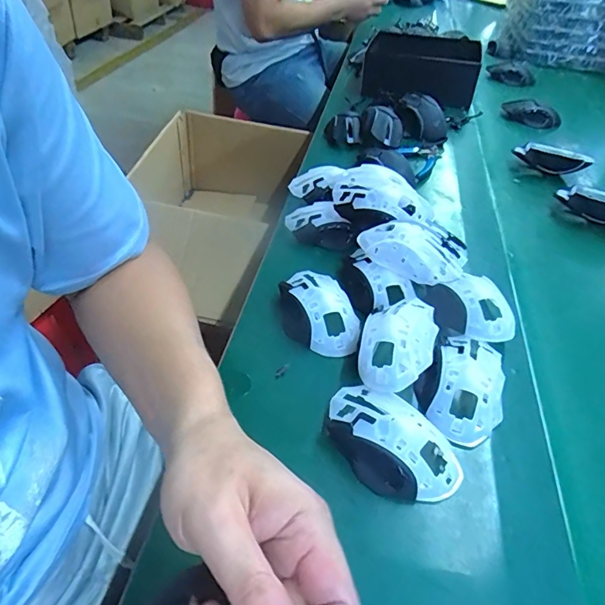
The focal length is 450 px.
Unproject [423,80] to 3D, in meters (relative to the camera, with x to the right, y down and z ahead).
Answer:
(0.266, -0.488, 0.994)

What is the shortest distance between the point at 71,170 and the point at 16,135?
51 millimetres

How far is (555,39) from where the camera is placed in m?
1.27

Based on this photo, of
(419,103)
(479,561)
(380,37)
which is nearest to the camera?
(479,561)

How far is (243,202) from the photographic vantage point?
3.761ft

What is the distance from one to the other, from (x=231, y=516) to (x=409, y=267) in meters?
0.34

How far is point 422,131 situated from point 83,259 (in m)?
0.66

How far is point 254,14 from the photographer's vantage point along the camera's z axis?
4.061 feet

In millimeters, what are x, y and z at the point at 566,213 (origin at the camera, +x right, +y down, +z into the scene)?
(392, -132, 671)

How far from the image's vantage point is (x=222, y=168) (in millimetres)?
1144

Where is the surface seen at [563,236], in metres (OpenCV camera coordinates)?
(0.379, -0.096, 0.657)

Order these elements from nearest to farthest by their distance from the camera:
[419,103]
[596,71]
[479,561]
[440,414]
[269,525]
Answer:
[269,525] → [479,561] → [440,414] → [419,103] → [596,71]

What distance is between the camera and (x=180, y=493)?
0.21 metres

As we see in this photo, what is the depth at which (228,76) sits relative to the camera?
4.728 ft

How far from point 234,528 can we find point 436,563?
19.8 cm

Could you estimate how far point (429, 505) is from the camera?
348 mm

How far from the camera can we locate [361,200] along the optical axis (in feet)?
1.79

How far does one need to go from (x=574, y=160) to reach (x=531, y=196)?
0.08 m

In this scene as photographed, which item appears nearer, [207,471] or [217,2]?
[207,471]

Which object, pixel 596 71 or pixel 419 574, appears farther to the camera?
pixel 596 71

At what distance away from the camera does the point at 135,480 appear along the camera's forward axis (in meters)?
0.44

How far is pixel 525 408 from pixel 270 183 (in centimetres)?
85.2

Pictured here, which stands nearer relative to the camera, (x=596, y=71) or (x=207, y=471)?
(x=207, y=471)
